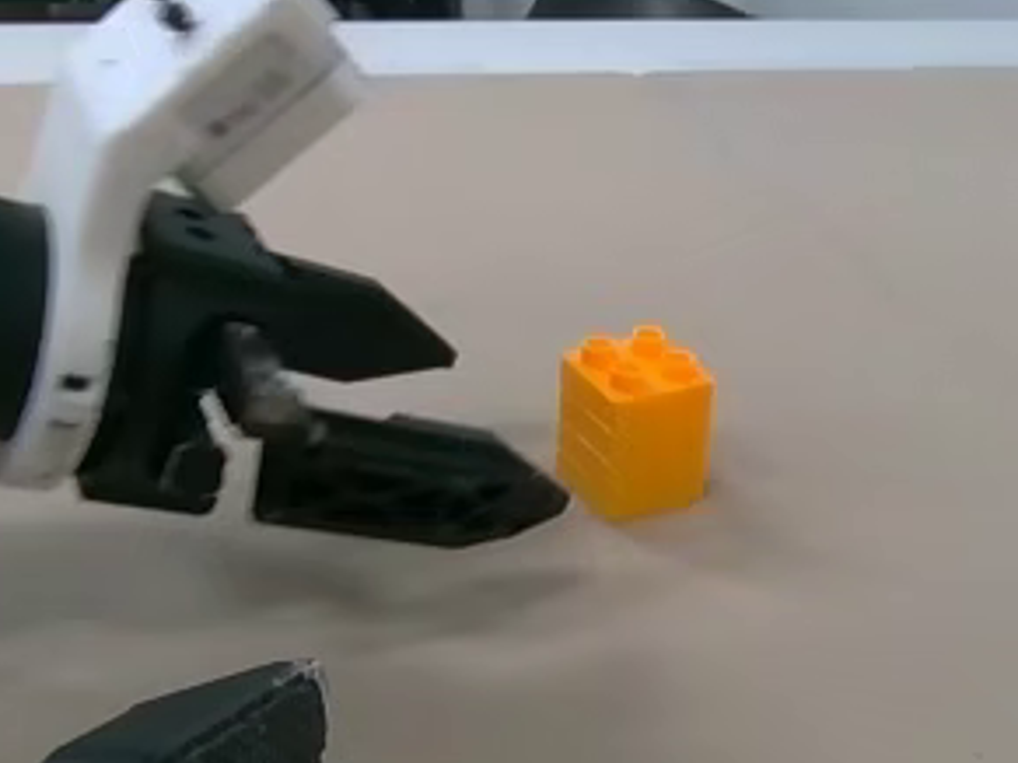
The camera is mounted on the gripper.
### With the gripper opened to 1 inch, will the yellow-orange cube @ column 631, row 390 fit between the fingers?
nope

